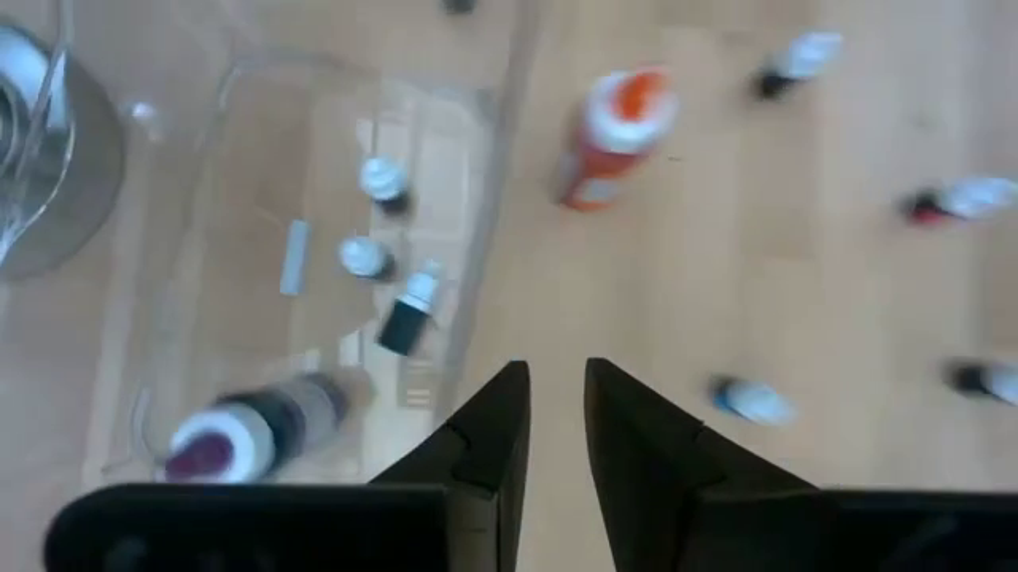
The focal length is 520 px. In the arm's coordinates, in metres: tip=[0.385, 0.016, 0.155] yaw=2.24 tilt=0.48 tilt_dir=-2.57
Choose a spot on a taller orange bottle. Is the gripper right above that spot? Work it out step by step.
Taller orange bottle: at (630, 105)
Going straight down, the gripper lands at: (519, 369)
Offset right in the picture ≈ 0.035 m
Offset up in the picture ≈ 0.096 m
Picture right, in the arm's axes = (cos(yaw), sin(yaw)) = (cos(2.24), sin(2.24)) = (-0.620, 0.784)
Picture up, in the arm's axes = (-sin(yaw), cos(yaw)) = (-0.784, -0.620)
Move = offset right × picture right + offset up × picture up = 0.035 × (-0.620, 0.784) + 0.096 × (-0.784, -0.620) = (-0.097, -0.032) m
Target = tip + move = (0.385, 0.016) + (-0.097, -0.032) = (0.288, -0.016) m
Length of the move = √((-0.097)² + (-0.032)²) = 0.102 m
Lined up (within 0.02 m)? 0.102 ≥ 0.02, so no
